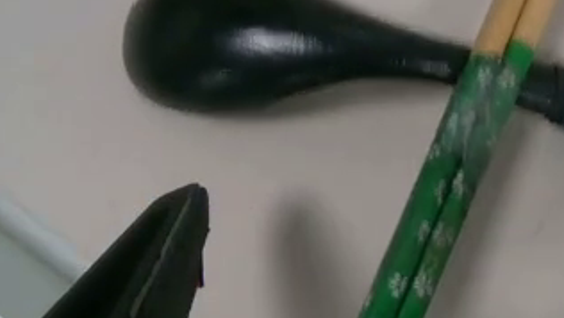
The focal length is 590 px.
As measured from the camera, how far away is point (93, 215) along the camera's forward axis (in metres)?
0.204

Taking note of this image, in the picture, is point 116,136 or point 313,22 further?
point 116,136

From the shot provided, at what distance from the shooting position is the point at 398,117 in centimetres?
19.3

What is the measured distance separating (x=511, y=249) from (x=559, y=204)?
0.86 inches

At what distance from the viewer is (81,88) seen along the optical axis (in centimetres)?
21.5

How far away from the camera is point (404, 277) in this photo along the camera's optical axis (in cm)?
14.9

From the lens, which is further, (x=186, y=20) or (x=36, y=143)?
(x=36, y=143)

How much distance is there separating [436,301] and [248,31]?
3.90 inches

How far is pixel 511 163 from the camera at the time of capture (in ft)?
0.601

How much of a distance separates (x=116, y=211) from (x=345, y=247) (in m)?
0.076

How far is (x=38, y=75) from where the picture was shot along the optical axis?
0.716ft

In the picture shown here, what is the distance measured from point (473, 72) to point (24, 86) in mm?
151

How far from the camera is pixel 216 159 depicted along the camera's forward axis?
201 millimetres

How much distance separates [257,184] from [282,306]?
41 millimetres

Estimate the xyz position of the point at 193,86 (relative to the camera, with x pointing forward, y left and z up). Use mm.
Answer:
(179, 24, 20)

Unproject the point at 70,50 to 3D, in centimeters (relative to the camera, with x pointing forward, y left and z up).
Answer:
(21.8, 7.0, 3.6)

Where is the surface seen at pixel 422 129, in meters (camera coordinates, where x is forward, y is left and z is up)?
(0.191, -0.047, 0.010)

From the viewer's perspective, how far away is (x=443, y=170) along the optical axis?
153 mm

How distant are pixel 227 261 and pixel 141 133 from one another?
0.172 feet

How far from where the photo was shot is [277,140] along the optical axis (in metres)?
0.199

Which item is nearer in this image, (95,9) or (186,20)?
(186,20)
